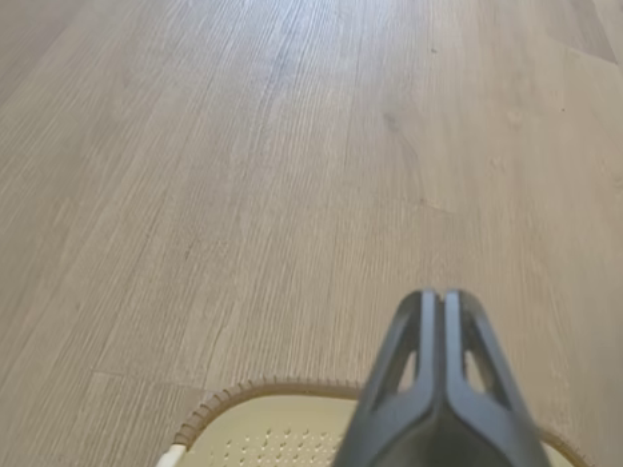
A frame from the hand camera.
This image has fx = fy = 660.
distance pixel (607, 156) to pixel (516, 44) (meters): 0.31
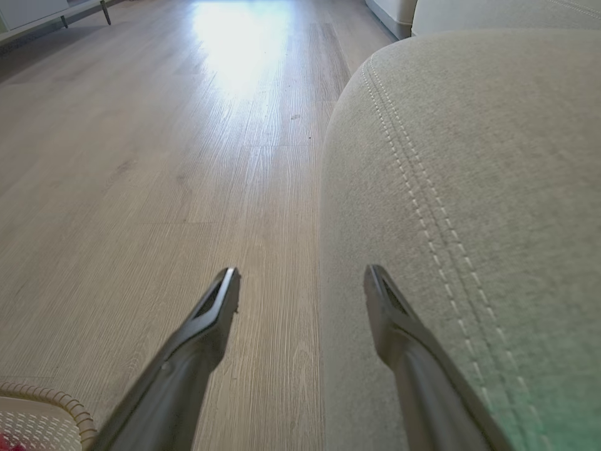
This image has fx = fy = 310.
distance pixel (595, 135) to pixel (64, 384) (meters): 0.57
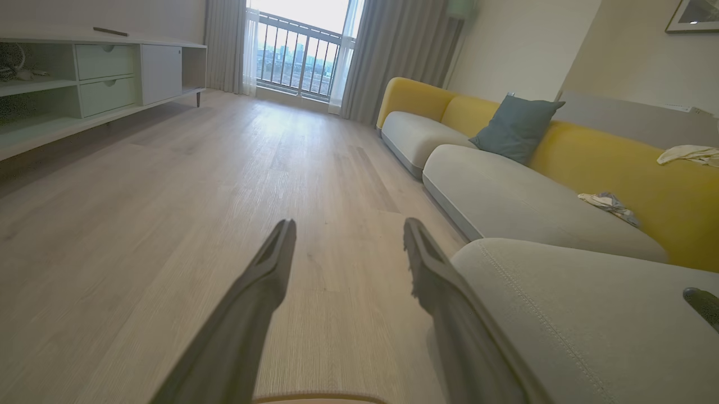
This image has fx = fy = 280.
distance pixel (82, 80) to pixel (188, 211) (meters): 0.66
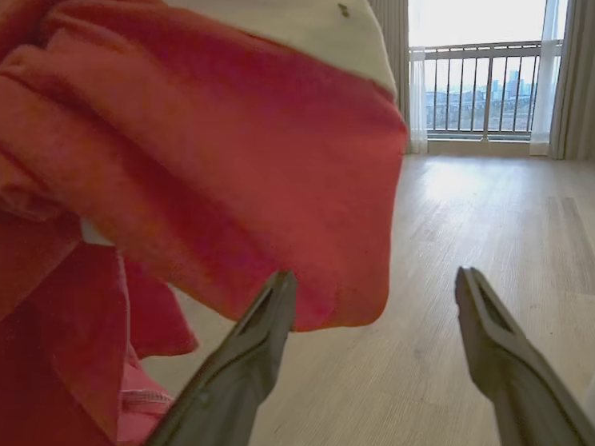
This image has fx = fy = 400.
distance pixel (40, 164) to pixel (549, 17) (meters): 3.84
